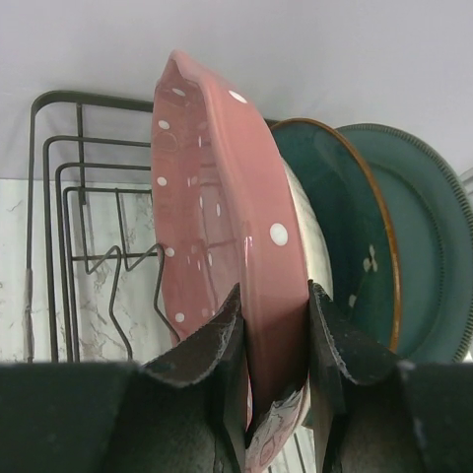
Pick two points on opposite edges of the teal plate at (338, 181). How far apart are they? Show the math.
True span ≈ 14.1 cm
Edge pixels: (311, 120), (395, 348)
Apparent span = sqrt((395 - 311)^2 + (348 - 120)^2) = 243 px
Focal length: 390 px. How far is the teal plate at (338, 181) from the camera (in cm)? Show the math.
Distance = focal length * true span / apparent span = 390 * 14.1 / 243 = 22.6 cm
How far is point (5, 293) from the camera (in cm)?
28.6
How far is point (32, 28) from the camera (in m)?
0.206
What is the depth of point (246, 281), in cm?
11.3
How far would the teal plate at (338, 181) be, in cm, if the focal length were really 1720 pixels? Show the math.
Distance = focal length * true span / apparent span = 1720 * 14.1 / 243 = 99.8 cm
